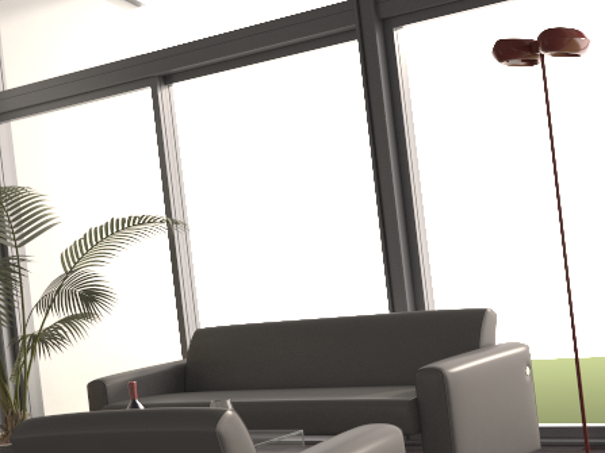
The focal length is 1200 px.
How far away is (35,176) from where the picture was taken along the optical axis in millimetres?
8578

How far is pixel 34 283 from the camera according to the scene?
846 centimetres

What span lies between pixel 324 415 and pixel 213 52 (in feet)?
8.53

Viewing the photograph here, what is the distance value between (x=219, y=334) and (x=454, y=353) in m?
1.46

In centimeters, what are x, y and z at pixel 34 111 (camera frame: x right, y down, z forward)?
(-177, -76, 788)

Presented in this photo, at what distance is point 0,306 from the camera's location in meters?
7.80

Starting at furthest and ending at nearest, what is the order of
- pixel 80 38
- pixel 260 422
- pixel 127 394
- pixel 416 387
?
pixel 80 38, pixel 127 394, pixel 260 422, pixel 416 387

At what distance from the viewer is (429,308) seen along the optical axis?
6278 mm

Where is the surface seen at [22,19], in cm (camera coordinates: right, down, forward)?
(-202, -149, 863)

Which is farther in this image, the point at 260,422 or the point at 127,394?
the point at 127,394

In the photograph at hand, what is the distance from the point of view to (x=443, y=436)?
193 inches

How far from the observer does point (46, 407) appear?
8.42 m

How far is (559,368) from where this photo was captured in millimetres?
8751

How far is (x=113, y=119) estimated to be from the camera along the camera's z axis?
9286 millimetres

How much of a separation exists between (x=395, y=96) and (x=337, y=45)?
1.76 feet

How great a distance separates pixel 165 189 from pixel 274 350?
60.7 inches

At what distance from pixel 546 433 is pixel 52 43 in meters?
4.86

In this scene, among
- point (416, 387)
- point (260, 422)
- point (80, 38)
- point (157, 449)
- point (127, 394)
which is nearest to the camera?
point (157, 449)

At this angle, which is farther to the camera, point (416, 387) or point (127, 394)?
point (127, 394)

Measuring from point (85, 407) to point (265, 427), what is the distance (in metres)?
3.69

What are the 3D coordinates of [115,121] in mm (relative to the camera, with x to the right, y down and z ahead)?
(-1453, -819, 9305)

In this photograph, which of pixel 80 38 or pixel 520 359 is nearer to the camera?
pixel 520 359

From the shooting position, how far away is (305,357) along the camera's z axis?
19.8 feet
